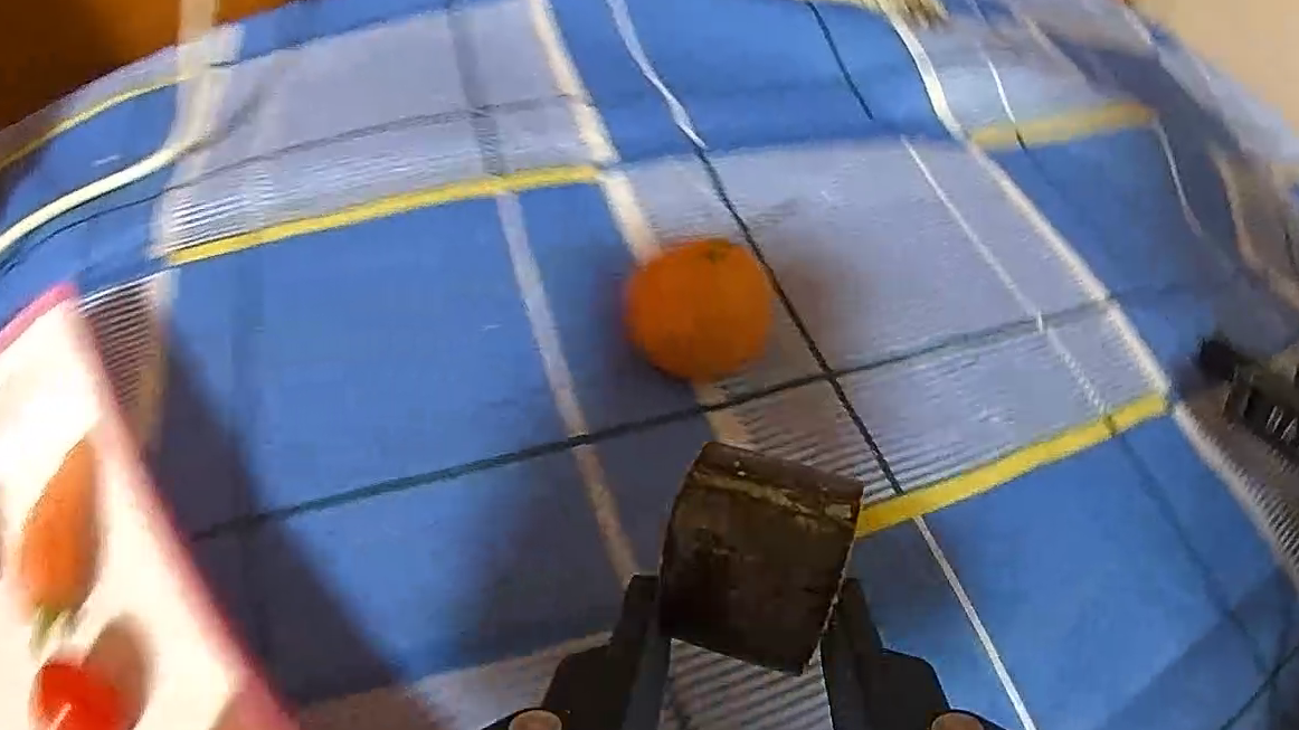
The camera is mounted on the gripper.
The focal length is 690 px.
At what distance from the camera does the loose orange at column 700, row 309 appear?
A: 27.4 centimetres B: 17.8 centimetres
B
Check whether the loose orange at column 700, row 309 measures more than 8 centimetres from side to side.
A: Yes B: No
B
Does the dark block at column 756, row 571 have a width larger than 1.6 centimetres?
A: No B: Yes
B
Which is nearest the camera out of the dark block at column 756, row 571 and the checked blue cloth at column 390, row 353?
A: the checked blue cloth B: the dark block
B
